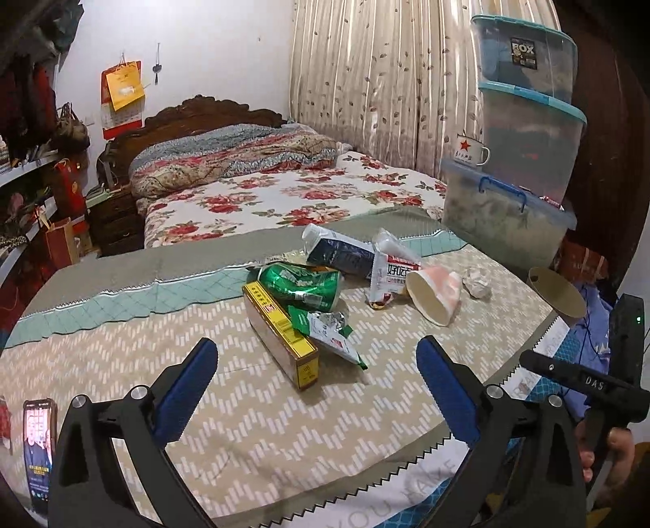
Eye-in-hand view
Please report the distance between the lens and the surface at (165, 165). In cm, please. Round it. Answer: 117 cm
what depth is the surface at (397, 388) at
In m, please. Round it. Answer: 0.24 m
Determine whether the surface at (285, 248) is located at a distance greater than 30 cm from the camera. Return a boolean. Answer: true
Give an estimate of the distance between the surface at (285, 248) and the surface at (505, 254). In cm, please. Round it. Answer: 63 cm
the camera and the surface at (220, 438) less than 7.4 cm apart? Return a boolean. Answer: false
